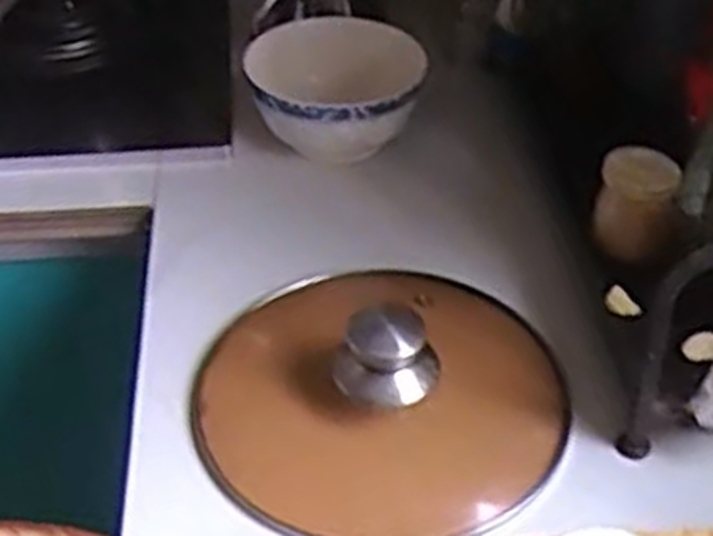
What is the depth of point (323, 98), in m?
0.917
